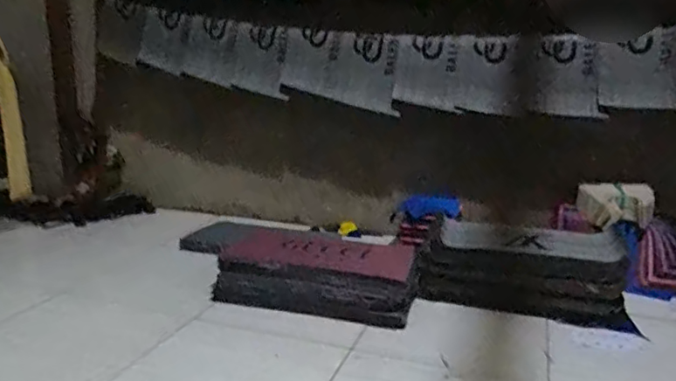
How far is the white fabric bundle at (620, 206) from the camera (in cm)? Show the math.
Edges: (575, 205), (655, 205)
Real size ≈ 22.8 cm
Size in pixels = 655 - 575 = 80 px
Focal length ≈ 550 px
Distance = focal length * real size / size in pixels = 550 * 22.8 / 80 = 156.8 cm
